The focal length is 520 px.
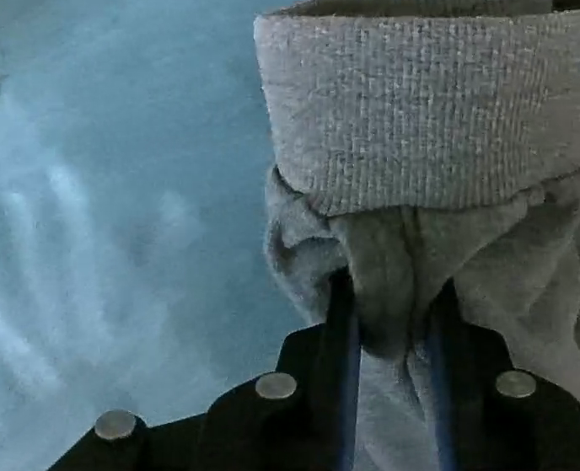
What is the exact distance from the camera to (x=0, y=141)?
151 millimetres

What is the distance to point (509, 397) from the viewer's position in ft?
0.23

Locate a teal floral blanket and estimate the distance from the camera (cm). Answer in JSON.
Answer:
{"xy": [49, 81], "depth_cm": 14.7}

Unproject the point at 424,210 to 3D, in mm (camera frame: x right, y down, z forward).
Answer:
(27, -5, 101)

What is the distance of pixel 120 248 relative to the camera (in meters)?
0.17

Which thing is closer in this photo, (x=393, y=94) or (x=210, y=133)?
(x=393, y=94)

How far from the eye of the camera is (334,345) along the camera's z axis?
0.09 m

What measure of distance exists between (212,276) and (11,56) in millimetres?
99

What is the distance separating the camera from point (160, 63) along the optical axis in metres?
0.15

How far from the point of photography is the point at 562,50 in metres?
0.08

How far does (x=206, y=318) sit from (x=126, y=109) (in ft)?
0.24

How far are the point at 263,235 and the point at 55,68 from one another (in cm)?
8.7

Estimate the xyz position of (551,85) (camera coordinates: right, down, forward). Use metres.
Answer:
(0.050, -0.028, 0.087)

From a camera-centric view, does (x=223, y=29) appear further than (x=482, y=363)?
Yes

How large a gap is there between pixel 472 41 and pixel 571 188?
4.5 centimetres

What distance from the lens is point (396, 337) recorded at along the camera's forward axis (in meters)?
0.11

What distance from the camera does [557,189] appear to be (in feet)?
0.34
